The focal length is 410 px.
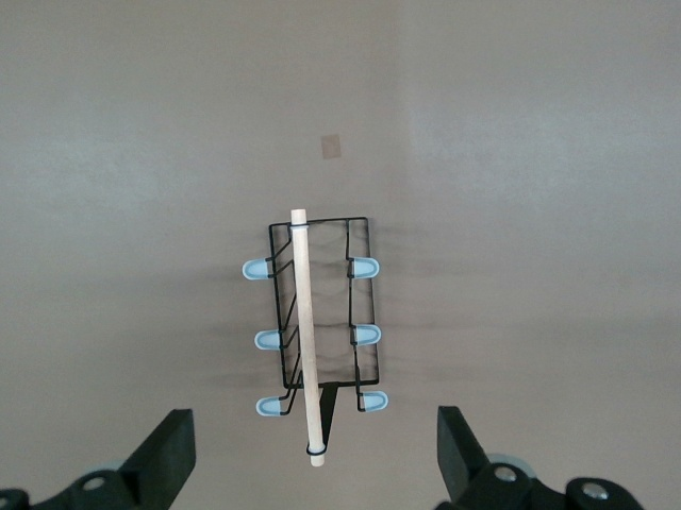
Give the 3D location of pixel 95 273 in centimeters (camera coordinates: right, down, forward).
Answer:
(-35.0, 2.0, 57.6)

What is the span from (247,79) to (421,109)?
0.228 metres

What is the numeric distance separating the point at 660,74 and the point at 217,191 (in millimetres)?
574

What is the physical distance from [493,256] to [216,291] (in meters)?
0.376

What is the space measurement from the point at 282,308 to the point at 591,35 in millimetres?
520

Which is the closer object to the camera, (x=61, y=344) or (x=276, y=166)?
(x=276, y=166)

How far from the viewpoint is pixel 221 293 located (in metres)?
0.569

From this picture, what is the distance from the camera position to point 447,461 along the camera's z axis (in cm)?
13.6

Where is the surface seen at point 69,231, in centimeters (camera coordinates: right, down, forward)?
(-38.2, -4.0, 57.0)

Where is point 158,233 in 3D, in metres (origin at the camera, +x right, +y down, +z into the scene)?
(-0.255, -0.036, 0.563)

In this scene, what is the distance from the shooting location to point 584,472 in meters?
0.570

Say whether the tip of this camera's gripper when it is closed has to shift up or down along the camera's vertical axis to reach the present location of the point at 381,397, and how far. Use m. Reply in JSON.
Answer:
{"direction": "down", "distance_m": 0.079}

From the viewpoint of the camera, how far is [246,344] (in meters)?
0.576

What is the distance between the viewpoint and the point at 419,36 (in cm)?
51.1

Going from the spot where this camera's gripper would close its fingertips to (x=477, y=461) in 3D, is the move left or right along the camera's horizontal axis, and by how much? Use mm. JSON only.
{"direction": "right", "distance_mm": 48}

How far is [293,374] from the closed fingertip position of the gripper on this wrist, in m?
0.429

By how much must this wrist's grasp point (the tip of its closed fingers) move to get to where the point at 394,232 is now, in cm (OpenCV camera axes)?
(7.7, -9.8, 38.0)

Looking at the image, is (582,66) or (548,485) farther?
(548,485)

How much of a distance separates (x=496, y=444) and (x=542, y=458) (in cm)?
6.7

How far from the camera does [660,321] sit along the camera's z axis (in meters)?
0.538

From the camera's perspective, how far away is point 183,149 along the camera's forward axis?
1.792 feet

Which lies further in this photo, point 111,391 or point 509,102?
point 111,391

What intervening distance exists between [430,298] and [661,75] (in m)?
0.391

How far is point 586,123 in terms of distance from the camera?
0.512m

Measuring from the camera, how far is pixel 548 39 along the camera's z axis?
0.502 m
